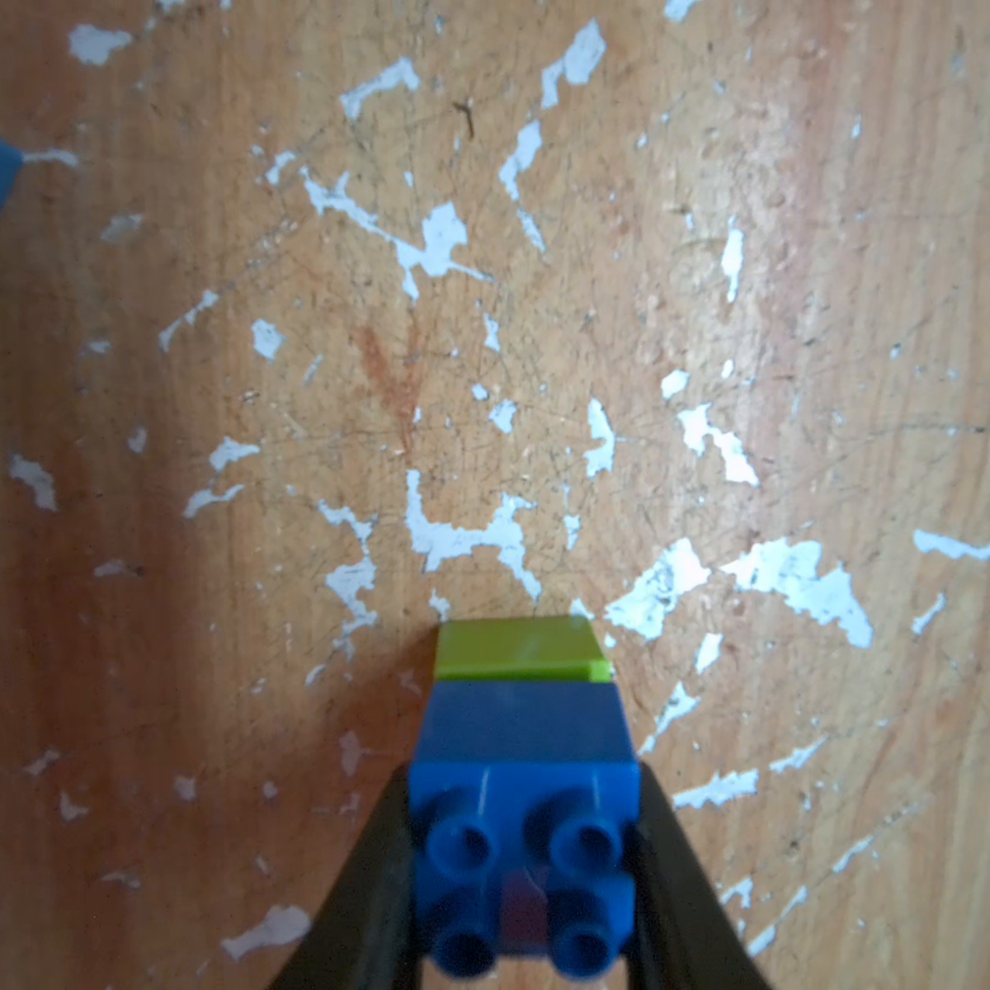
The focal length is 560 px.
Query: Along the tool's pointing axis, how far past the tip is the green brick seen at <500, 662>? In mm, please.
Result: About 11 millimeters.
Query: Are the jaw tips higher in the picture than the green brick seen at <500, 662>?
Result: No.
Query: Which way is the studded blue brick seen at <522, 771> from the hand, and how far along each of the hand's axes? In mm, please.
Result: Left by 0 millimeters, up by 22 millimeters, back by 13 millimeters.
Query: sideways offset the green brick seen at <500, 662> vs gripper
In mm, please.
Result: Left by 4 millimeters.
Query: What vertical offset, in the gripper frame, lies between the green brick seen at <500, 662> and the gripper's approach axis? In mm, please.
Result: Up by 17 millimeters.
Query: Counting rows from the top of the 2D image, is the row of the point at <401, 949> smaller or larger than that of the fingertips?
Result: Larger.
